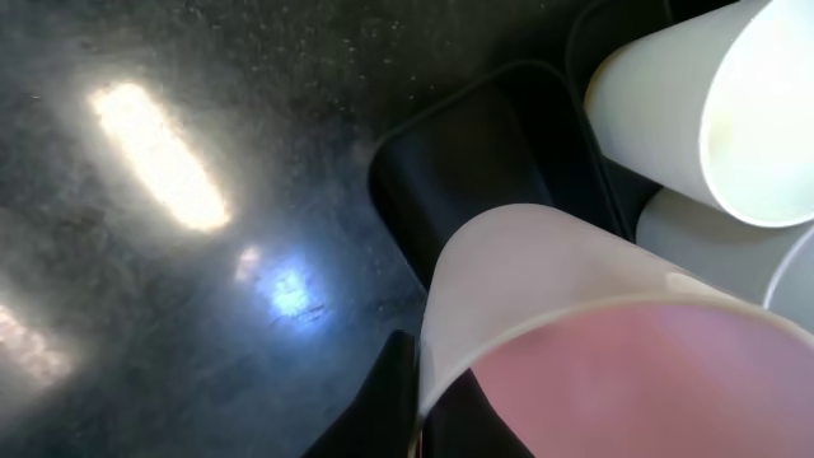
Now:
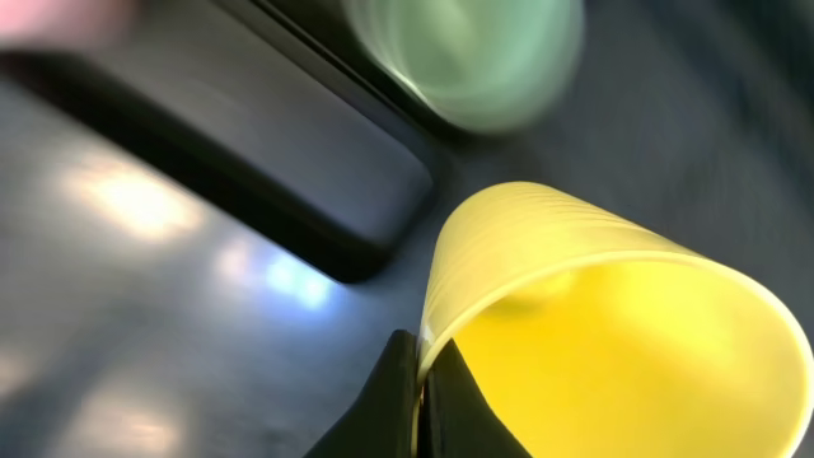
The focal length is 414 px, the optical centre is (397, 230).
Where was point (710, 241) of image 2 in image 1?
out of view
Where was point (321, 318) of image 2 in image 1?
out of view
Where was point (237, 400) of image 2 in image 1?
out of view
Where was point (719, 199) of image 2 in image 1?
out of view
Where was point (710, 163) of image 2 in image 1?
out of view
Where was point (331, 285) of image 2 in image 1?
out of view
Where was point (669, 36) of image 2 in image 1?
out of view
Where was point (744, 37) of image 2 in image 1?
out of view
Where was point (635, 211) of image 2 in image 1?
out of view
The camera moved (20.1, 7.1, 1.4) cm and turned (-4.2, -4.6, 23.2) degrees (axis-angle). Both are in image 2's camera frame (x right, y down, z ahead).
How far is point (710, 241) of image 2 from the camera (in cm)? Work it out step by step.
In image 1: out of view, so can't triangulate
Depth by eye: about 31.3 cm
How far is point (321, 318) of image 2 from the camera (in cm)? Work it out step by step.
In image 1: out of view, so can't triangulate
Depth by eye: about 26.3 cm
